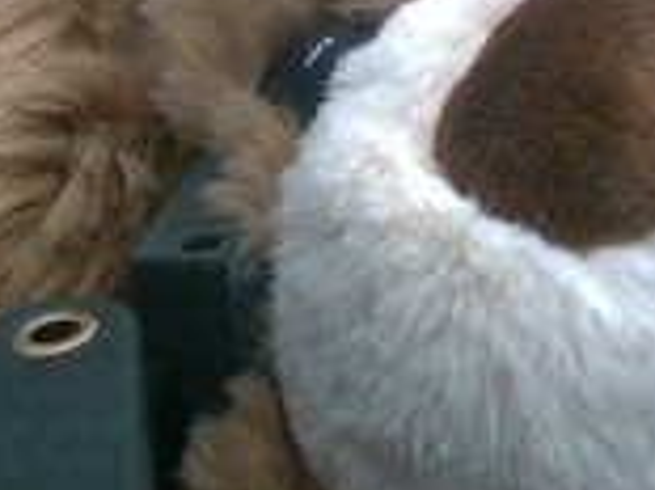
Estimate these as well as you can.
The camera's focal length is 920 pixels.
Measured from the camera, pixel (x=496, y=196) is 7 centimeters away.
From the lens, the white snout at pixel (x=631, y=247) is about 6 centimeters away.
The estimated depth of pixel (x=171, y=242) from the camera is 8 centimeters.
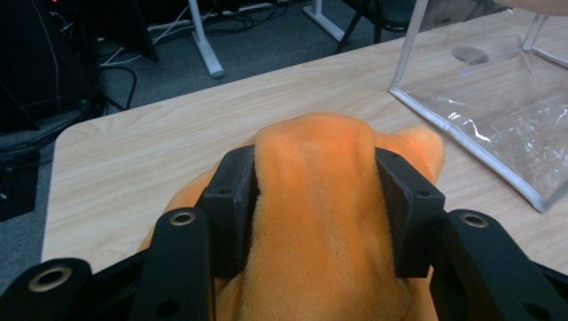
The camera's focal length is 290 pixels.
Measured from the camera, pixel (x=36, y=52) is 106 centimeters away.
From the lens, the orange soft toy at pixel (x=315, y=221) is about 9 centimeters away.
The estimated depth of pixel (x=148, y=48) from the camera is 133 centimeters.
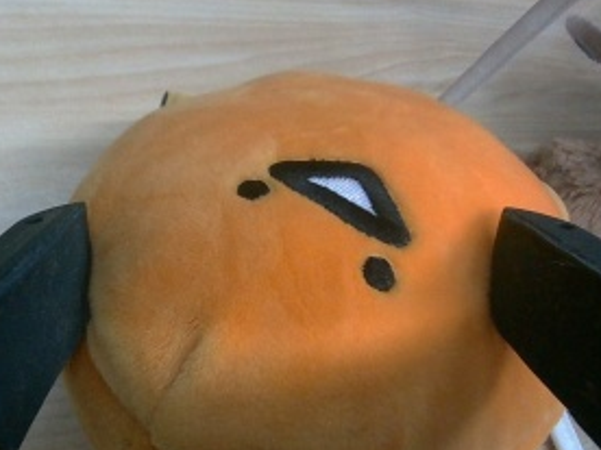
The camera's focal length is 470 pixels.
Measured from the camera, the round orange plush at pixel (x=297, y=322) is 8 centimeters away.
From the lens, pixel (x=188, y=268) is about 9 centimeters away.
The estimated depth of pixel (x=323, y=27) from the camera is 27 centimeters.
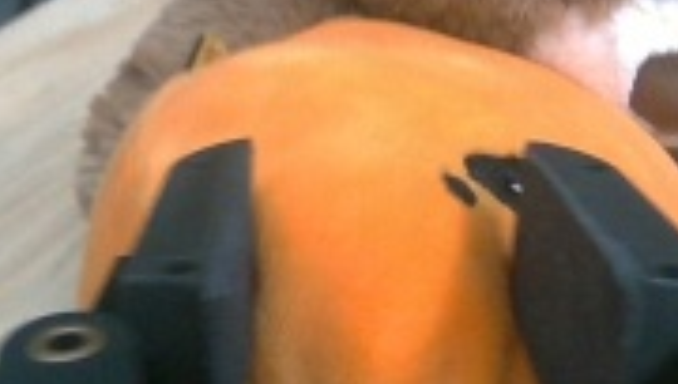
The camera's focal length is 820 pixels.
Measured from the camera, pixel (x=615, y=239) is 8 centimeters away.
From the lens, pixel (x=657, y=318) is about 7 centimeters away.
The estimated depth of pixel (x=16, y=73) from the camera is 40 centimeters.
